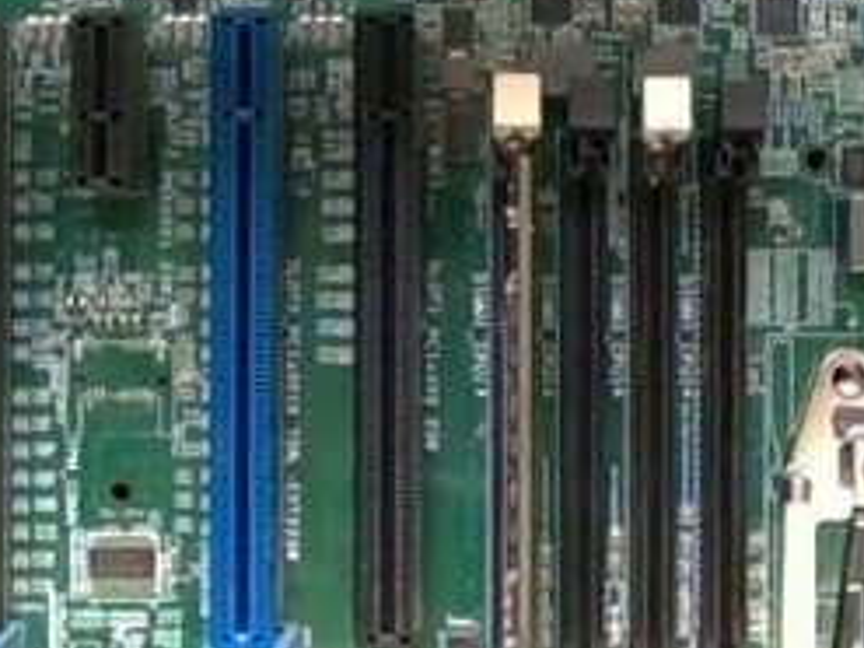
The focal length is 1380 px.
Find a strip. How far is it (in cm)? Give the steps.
Location: (393, 162)
Edge pixels: (390, 12), (390, 646)
Apparent size = 646 - 12 = 634 px
Physical size ≈ 9.1 cm
Distance from the camera = focal length × physical size / apparent size = 1380 × 9.1 / 634 = 19.8 cm
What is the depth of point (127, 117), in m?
0.199
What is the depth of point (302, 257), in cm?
20.4
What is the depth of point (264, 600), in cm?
19.7
